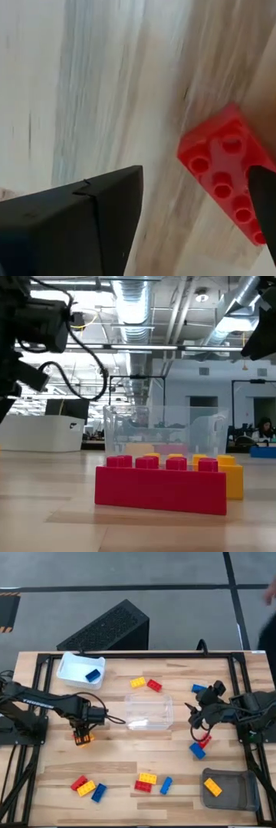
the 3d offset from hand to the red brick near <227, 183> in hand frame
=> right by 0.013m / down by 0.003m / forward by 0.001m
